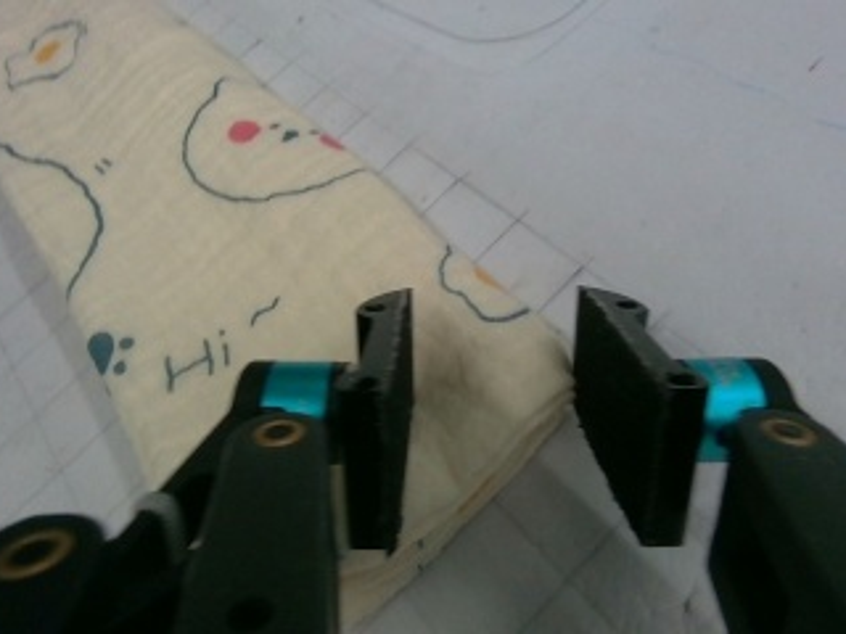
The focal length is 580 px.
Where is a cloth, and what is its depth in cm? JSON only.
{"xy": [220, 231], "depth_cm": 12.3}
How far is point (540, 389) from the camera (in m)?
0.092
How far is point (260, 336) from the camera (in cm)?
10.5
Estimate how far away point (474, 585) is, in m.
0.104
